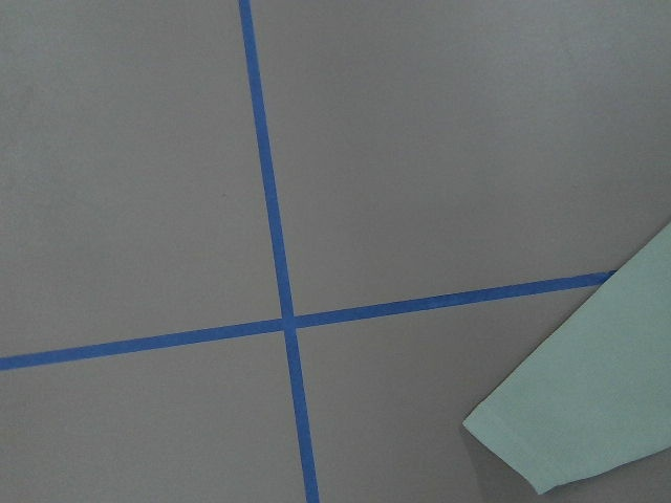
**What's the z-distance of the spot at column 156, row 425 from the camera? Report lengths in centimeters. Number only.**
36.1

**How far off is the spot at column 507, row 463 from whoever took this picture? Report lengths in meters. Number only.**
0.357

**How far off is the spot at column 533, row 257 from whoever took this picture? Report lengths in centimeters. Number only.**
37.7

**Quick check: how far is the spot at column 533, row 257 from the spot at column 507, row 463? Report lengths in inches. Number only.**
6.1

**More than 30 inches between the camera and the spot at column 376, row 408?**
no

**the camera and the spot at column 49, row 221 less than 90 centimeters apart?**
yes

